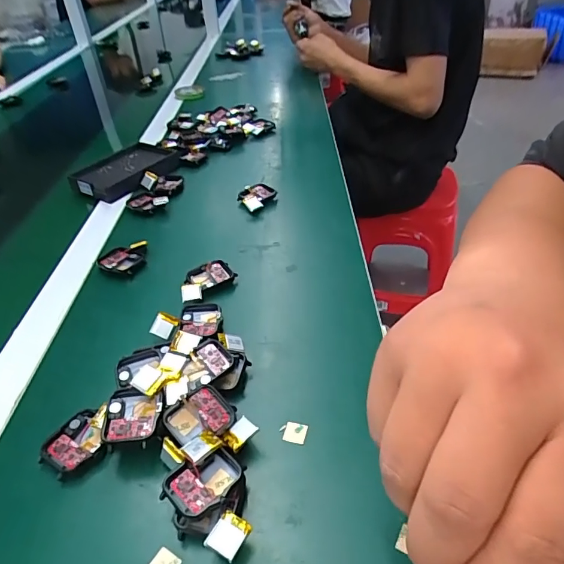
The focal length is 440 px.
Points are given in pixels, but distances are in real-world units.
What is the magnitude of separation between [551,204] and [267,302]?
0.248 m

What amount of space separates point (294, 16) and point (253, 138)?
538 millimetres

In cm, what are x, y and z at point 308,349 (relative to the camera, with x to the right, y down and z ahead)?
(2.3, 5.9, 38.9)

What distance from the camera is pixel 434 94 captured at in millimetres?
872

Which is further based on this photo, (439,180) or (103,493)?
(439,180)

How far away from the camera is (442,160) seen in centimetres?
104.5

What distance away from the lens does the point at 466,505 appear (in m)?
0.130

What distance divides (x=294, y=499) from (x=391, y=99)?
0.872 m

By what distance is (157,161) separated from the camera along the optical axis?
665mm

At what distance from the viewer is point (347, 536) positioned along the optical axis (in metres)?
0.263

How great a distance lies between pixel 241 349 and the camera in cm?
37.4

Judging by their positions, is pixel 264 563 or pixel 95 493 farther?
pixel 95 493

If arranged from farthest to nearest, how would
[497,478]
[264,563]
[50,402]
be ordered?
1. [50,402]
2. [264,563]
3. [497,478]

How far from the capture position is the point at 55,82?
116.9 centimetres

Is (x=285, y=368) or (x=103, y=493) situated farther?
(x=285, y=368)

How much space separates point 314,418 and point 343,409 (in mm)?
24

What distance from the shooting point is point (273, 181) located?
623mm

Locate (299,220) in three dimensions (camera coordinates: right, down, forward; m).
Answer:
(0.022, -0.076, 0.542)

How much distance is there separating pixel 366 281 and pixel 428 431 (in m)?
0.293

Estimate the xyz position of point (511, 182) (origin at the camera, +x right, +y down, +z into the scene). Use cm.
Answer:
(17.4, -7.5, 33.6)

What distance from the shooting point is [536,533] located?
0.413 feet

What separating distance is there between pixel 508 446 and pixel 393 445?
0.039 meters

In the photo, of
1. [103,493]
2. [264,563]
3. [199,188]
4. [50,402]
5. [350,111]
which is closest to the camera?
[264,563]
